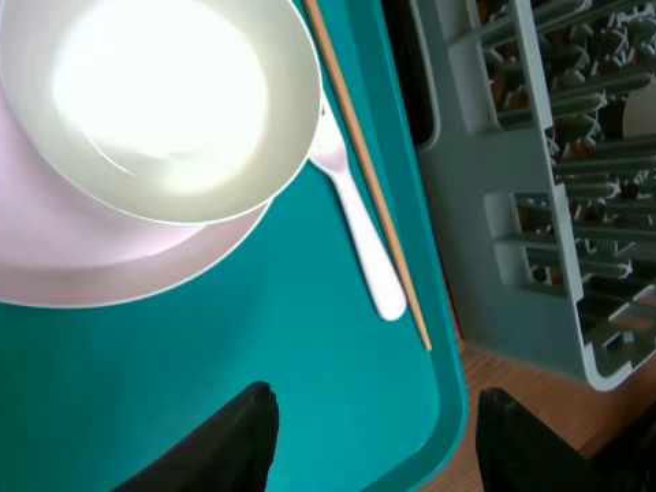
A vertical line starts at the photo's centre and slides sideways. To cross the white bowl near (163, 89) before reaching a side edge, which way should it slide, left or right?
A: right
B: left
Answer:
B
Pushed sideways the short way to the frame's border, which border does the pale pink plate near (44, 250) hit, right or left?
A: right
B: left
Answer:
B
